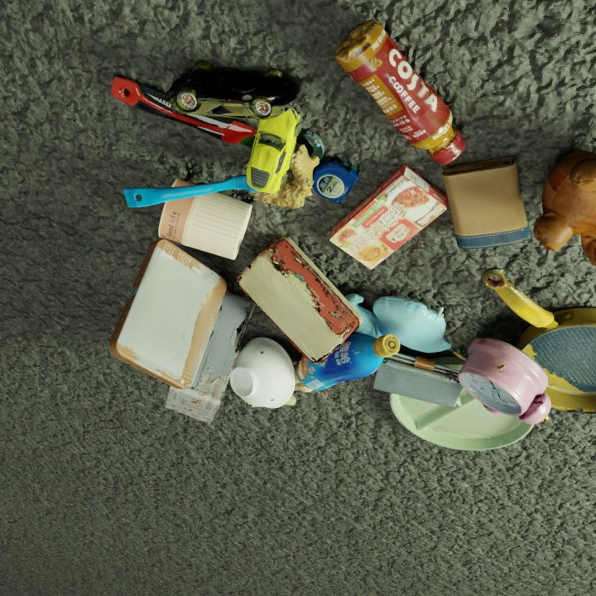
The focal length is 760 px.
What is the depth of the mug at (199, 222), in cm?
102.9
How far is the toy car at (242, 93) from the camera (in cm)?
86.7
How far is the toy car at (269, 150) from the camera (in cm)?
88.0
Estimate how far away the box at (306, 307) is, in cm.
105.6
